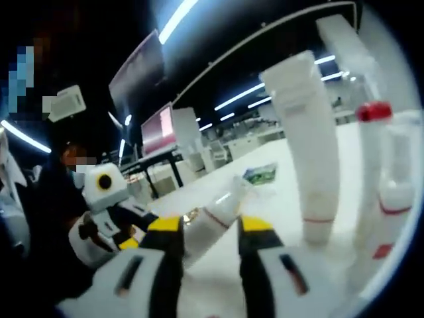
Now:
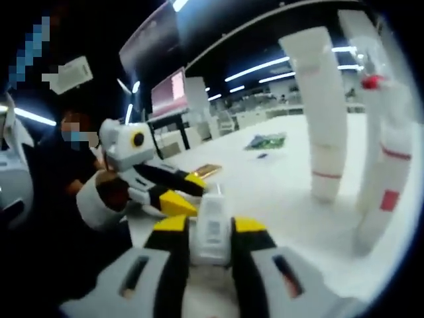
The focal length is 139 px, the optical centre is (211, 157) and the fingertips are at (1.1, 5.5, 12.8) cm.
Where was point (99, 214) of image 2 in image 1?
[90, 252]
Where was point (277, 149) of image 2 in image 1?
[269, 184]
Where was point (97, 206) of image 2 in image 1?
[88, 243]
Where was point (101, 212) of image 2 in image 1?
[92, 249]
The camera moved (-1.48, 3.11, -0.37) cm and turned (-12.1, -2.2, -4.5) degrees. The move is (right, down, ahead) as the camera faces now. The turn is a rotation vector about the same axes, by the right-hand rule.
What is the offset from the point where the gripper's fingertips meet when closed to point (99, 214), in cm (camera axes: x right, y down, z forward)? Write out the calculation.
Match in image 1: (90, 252)
Lens distortion: too large to triangulate
Depth ≈ 18.6 cm
Right of the camera ≈ -21.5 cm
Down from the camera ≈ 11.2 cm
From the fingertips = (right, down, depth) - fingertips = (-21.5, 11.2, 18.6) - (1.1, 5.5, 12.8) = (-22.6, 5.7, 5.8) cm
Between the fingers? no
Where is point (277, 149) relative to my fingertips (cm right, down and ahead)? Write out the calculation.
Match in image 1: (269, 184)
Lens distortion: too large to triangulate
Depth ≈ 32.8 cm
Right of the camera ≈ 16.9 cm
Down from the camera ≈ -2.0 cm
From the fingertips = (right, down, depth) - fingertips = (16.9, -2.0, 32.8) - (1.1, 5.5, 12.8) = (15.8, -7.5, 20.0) cm
Between the fingers? no
